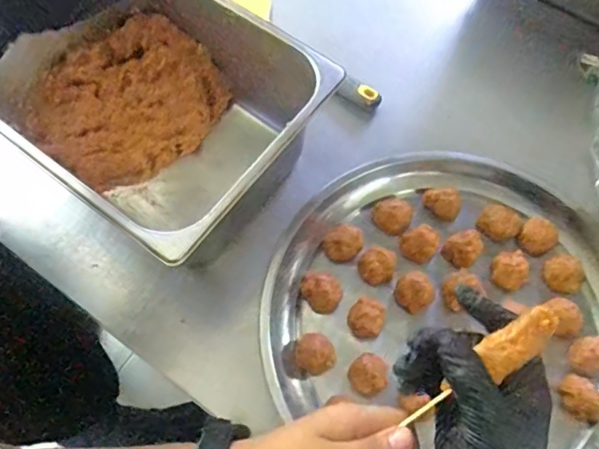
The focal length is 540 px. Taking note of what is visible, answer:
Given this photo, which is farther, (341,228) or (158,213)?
(158,213)

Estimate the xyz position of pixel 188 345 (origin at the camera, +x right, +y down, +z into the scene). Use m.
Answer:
(-0.125, 0.136, 0.605)

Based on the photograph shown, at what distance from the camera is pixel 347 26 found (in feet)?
2.620

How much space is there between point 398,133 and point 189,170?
28.9 cm

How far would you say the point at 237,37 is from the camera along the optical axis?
0.672m

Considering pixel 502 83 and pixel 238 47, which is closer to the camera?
pixel 238 47

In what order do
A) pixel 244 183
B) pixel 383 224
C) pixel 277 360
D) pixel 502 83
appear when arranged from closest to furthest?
pixel 244 183 < pixel 277 360 < pixel 383 224 < pixel 502 83

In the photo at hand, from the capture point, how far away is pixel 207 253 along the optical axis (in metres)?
0.608

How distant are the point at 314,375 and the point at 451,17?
571 millimetres

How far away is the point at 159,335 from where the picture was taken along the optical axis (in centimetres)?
59.4

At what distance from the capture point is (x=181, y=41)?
0.661 m

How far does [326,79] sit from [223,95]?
0.201m

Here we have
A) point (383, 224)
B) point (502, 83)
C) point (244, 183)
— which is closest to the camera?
point (244, 183)

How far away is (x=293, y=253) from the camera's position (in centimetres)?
59.8

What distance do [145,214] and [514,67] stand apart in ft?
1.824

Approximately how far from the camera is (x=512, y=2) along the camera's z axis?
0.779 m

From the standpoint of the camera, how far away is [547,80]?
0.757 meters

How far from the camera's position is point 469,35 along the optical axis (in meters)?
0.790

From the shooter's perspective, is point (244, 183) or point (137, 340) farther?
point (137, 340)

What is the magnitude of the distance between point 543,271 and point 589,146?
180 mm

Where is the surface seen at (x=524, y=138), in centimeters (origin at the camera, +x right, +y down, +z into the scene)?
(30.8, -11.8, 73.5)

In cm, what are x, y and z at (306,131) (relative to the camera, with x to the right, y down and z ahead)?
(0.8, -11.2, 64.7)

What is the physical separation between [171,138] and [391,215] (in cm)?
28.1
